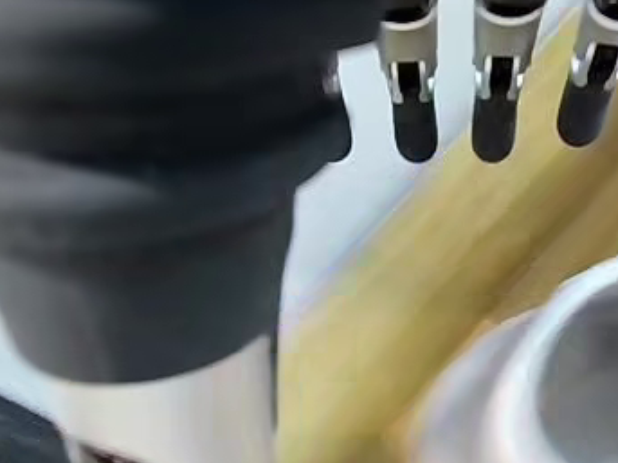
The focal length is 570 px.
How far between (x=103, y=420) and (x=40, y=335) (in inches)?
0.48

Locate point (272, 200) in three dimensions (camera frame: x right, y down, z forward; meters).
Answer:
(-0.004, -0.003, 0.063)

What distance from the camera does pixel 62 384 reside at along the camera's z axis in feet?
0.226

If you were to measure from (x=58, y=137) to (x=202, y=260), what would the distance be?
0.056 ft

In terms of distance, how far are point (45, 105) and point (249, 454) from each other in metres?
0.048

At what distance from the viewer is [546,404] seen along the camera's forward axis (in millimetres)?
158

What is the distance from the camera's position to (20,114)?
5.4 cm

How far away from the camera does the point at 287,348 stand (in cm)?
25.2

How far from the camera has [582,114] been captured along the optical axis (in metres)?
0.136

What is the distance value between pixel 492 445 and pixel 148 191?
0.133 metres

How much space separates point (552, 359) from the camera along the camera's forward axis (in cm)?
15.5

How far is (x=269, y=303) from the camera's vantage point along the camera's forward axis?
7.1 cm

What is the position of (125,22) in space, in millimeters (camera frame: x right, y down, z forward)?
(-15, -17, 50)

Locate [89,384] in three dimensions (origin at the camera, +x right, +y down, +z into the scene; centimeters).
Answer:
(-2.5, 1.7, 6.8)

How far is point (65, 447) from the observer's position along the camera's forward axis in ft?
0.831

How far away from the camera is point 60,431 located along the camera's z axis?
0.257 m

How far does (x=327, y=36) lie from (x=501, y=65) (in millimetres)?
91
